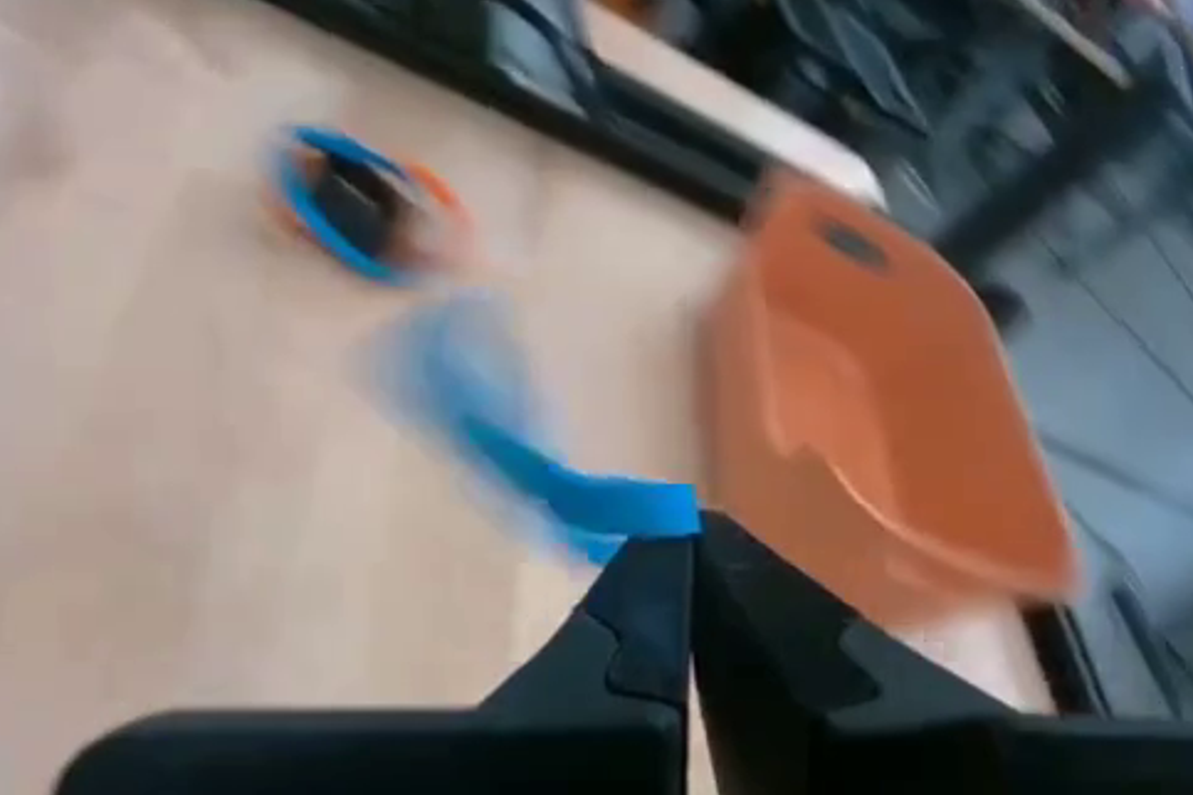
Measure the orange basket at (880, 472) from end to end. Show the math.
Physical size: about 21.0 cm
Endpoints: (769, 186), (930, 618)
Apparent size = sqrt((930 - 769)^2 + (618 - 186)^2) = 461 px
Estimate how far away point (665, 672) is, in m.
0.063
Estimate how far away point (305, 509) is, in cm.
25.0
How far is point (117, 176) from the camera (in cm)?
27.9
